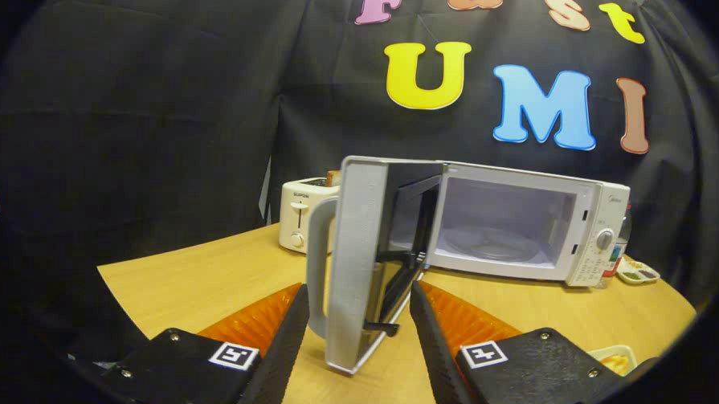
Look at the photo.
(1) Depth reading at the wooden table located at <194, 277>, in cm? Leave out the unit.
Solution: 35.9
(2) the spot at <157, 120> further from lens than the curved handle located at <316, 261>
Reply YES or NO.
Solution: YES
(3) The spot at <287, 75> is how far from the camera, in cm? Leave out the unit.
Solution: 94.7
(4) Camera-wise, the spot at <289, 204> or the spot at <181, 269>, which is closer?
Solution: spot at <181, 269>
